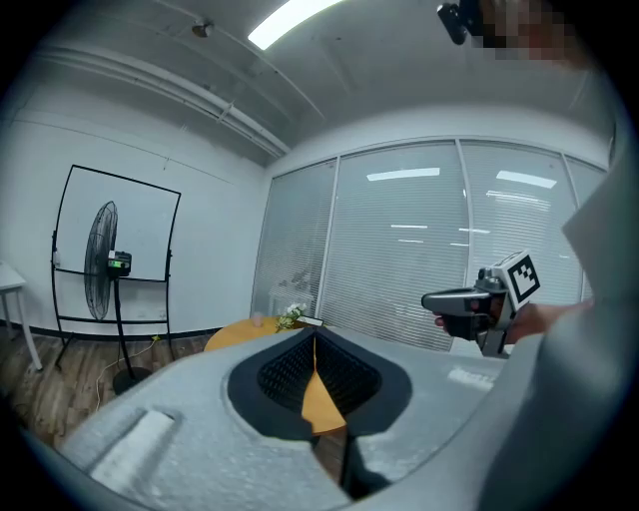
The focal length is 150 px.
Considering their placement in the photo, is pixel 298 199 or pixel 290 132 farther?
pixel 290 132

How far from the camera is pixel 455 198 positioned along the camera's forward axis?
0.868 m

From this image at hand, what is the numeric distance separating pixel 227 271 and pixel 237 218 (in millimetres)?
813

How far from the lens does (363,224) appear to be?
4.187 ft

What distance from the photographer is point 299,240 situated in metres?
1.684

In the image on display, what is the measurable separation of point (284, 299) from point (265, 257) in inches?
26.61

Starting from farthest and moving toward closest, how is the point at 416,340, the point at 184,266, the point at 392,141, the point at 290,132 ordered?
the point at 290,132
the point at 184,266
the point at 392,141
the point at 416,340

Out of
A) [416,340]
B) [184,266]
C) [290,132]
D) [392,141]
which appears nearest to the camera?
[416,340]

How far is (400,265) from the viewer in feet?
3.480

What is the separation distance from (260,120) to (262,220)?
173.1cm

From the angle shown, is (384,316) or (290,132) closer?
(384,316)

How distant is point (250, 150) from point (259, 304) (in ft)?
8.256

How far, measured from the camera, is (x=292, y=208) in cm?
184.3

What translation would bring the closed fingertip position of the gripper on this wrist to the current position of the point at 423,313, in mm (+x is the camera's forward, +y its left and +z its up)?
(803, -742, -380)

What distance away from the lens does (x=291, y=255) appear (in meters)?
1.723

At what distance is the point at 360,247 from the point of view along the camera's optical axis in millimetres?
1264

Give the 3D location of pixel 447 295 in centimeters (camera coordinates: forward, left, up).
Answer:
(17.8, -18.9, -6.2)

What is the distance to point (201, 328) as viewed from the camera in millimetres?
1654

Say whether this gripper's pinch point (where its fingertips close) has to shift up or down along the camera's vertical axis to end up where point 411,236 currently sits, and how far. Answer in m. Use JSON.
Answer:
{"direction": "up", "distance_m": 0.189}

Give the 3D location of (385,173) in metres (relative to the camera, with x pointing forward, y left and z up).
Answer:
(1.209, -0.605, 0.734)

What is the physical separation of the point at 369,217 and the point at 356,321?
906 millimetres

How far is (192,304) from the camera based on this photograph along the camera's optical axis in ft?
5.198

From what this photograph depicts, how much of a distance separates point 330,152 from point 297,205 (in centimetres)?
76.8

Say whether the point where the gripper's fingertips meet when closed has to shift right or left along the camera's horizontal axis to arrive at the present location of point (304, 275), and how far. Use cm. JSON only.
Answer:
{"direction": "left", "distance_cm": 16.9}

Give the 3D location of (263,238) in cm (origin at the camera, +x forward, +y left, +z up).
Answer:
(212.7, 82.5, 23.1)

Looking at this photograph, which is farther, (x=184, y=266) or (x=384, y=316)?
(x=184, y=266)

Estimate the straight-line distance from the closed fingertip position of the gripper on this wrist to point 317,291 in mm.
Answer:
1363
